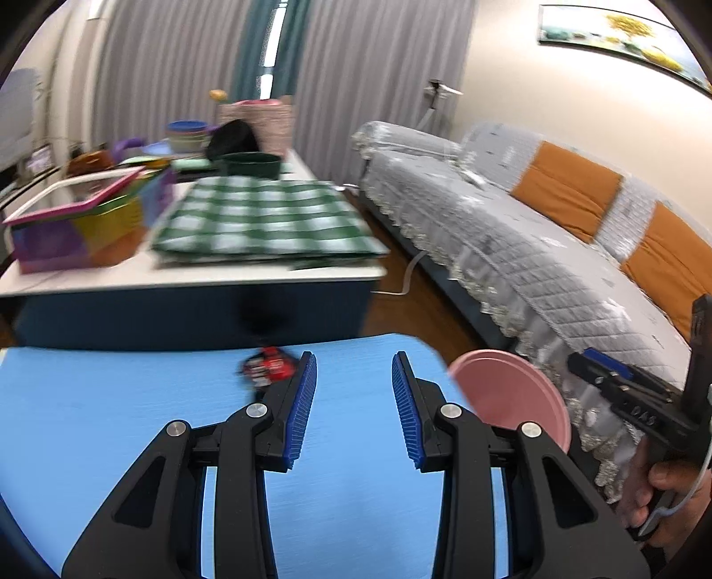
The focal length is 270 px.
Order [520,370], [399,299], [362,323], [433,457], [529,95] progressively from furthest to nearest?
1. [529,95]
2. [399,299]
3. [520,370]
4. [362,323]
5. [433,457]

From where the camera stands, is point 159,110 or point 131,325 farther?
point 159,110

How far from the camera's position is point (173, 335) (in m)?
0.259

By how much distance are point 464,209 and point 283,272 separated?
76.7 centimetres

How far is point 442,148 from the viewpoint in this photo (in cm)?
160.9

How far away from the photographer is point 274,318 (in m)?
0.295

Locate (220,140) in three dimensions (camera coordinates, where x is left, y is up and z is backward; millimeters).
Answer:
(325, 358, -525)

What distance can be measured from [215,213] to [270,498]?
0.334m

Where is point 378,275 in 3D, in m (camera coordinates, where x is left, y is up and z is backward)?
(-0.024, 0.017, -0.311)

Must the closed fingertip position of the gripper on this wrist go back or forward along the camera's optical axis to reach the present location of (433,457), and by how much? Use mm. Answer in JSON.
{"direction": "back", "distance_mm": 66}

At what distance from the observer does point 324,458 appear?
22.1 cm

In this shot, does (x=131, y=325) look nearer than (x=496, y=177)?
Yes

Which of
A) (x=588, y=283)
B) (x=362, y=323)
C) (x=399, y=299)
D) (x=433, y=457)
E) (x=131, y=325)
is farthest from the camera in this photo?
(x=399, y=299)

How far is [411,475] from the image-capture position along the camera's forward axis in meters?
0.220

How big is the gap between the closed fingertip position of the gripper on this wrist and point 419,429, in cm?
6.0

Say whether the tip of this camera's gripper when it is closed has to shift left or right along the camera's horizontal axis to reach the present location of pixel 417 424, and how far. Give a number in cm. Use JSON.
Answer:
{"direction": "right", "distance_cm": 1.9}

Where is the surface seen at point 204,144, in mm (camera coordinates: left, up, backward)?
(408, 391, -574)

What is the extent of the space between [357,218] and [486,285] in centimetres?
56.9

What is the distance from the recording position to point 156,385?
0.229 meters

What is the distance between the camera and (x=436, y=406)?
0.083 metres

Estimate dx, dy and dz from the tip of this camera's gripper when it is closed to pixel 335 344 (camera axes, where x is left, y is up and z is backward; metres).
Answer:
(0.026, -0.033, -0.213)

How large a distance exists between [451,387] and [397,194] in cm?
110.4

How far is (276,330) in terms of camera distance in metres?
0.306

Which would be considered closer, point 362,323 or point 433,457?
point 433,457

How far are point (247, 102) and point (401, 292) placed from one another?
0.837 metres

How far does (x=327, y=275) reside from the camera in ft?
0.947

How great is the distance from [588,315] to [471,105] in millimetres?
2024
